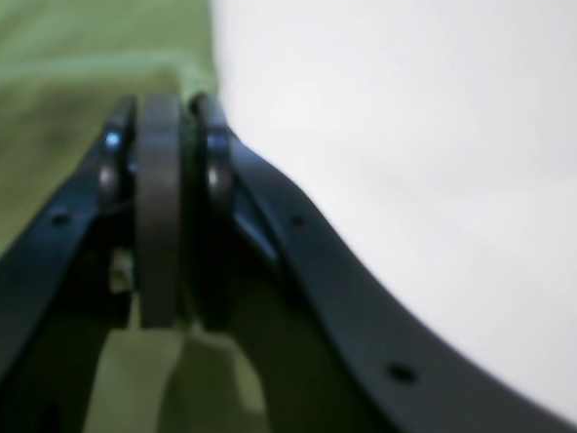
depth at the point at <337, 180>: 0.178m
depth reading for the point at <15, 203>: 0.167m
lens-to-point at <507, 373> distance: 0.170m
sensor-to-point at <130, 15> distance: 0.169m
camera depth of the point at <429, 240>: 0.175m
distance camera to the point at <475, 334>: 0.172m
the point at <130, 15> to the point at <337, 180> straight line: 0.088m
